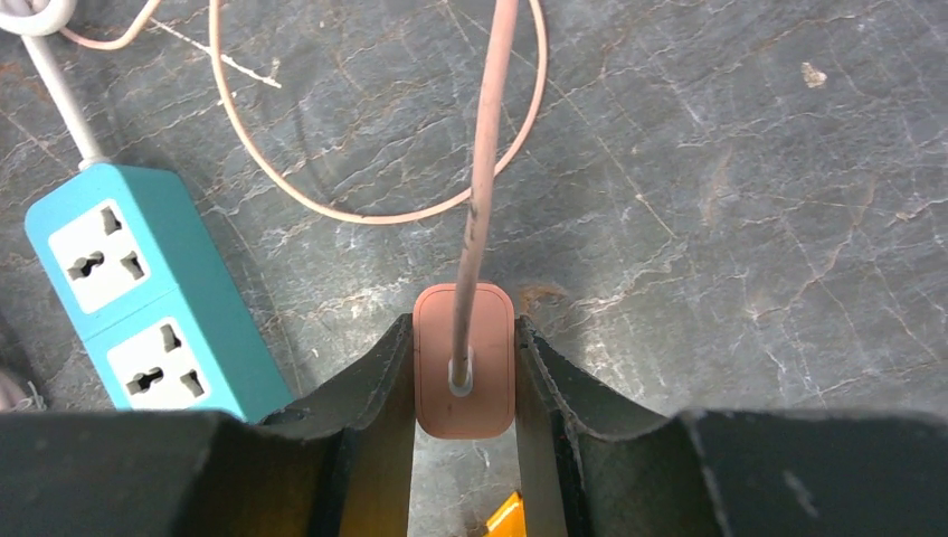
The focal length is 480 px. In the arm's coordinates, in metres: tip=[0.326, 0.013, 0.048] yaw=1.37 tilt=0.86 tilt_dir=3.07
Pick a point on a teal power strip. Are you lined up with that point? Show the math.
Teal power strip: pixel (126, 252)
Where the gripper would land if lowered straight down: (466, 324)
Offset right in the image: about -0.131 m
Offset up in the image: about 0.022 m
Image right, in the arm's axes = (cos(yaw), sin(yaw)) = (cos(1.37), sin(1.37)) = (0.199, 0.980)
Image up, in the arm's axes = (-sin(yaw), cos(yaw)) = (-0.980, 0.199)
Move = offset right * image right + offset up * image up = -0.131 * (0.199, 0.980) + 0.022 * (-0.980, 0.199) = (-0.048, -0.124) m
Target = tip + move = (0.326, 0.013) + (-0.048, -0.124) = (0.278, -0.111) m
Length of the move = sqrt((-0.048)^2 + (-0.124)^2) = 0.133 m
Lined up (within 0.02 m)? 0.133 >= 0.02, so no
